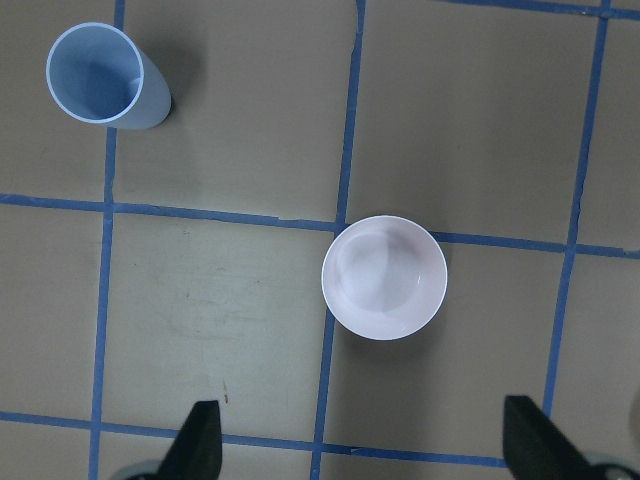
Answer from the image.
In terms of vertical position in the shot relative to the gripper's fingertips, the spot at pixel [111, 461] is further down.
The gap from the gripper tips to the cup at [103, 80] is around 42 cm.
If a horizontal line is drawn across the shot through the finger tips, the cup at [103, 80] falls above it.
